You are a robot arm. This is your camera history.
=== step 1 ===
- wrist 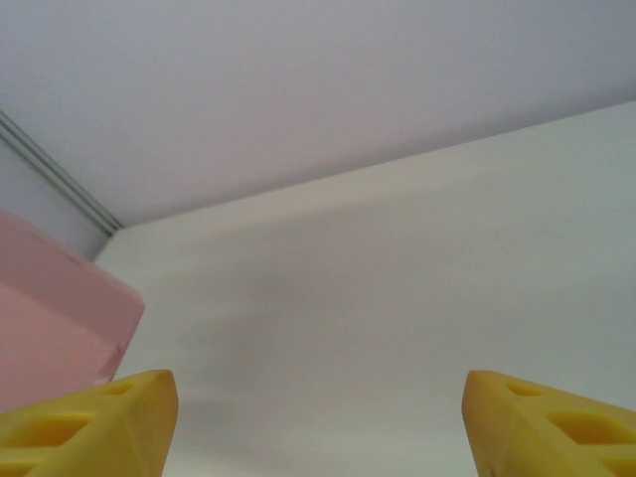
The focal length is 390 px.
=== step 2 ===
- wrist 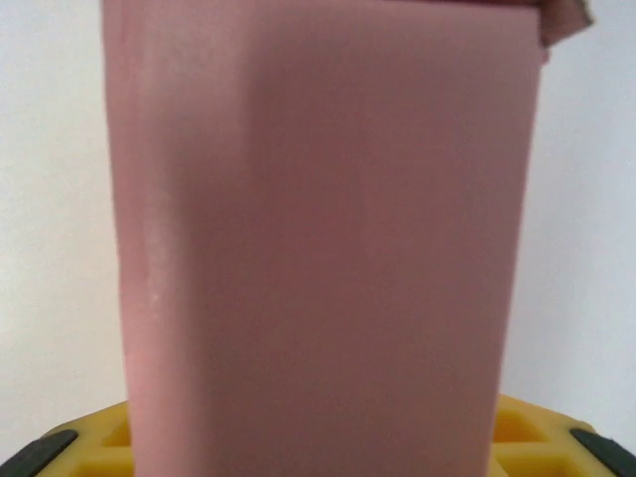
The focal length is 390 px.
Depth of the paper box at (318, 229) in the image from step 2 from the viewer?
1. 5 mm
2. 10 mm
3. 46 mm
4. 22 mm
3
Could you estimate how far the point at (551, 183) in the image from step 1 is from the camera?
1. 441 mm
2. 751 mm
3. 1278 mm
1
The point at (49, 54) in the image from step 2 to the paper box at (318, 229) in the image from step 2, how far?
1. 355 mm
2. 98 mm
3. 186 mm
2
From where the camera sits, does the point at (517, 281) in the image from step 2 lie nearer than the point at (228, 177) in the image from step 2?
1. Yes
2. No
2
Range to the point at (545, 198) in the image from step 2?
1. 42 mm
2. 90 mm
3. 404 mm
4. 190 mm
4
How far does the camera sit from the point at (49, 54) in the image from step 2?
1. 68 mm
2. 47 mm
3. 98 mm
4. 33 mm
3
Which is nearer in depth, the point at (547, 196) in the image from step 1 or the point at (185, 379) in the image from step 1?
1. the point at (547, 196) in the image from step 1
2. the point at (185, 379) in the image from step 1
1
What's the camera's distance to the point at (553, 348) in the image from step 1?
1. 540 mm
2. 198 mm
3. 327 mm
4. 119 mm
3
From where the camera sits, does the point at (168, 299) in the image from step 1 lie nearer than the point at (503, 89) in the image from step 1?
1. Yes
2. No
2
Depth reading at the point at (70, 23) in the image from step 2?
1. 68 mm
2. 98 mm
2
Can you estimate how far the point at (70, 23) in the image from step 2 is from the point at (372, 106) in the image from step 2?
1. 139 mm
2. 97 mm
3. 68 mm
2
